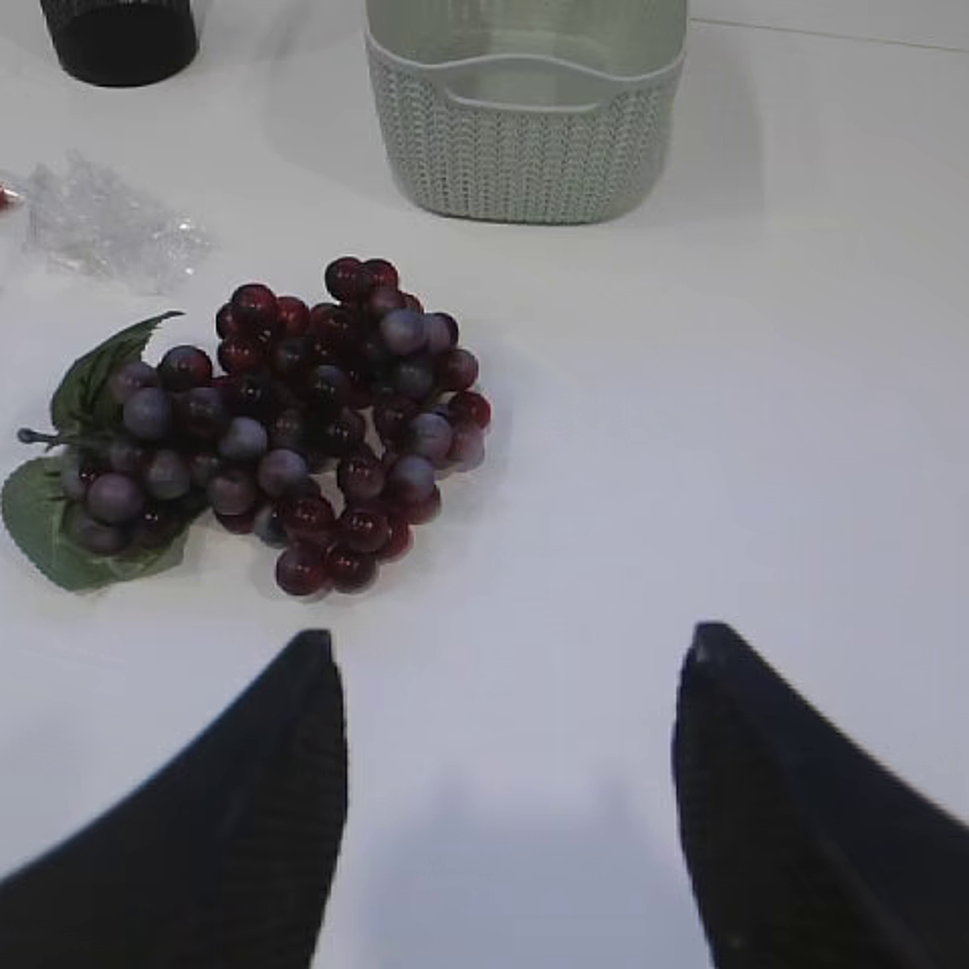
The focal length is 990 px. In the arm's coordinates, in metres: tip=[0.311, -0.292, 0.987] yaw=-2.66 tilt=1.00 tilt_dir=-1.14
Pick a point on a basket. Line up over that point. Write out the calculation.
Basket: at (523, 122)
Where the gripper would land: (443, 917)
Error right in the image: about 0.028 m
Error up in the image: about 0.322 m
Image right, in the arm's axes = (cos(yaw), sin(yaw)) = (cos(-2.66), sin(-2.66)) = (-0.886, -0.463)
Image up, in the arm's axes = (-sin(yaw), cos(yaw)) = (0.463, -0.886)
Move = error right * image right + error up * image up = 0.028 * (-0.886, -0.463) + 0.322 * (0.463, -0.886) = (0.124, -0.298) m
New position = tip + move = (0.311, -0.292) + (0.124, -0.298) = (0.435, -0.590) m
Length of the move = sqrt(0.124^2 + (-0.298)^2) = 0.323 m
Lined up to begin with (within 0.02 m)? 0.323 >= 0.02, so no
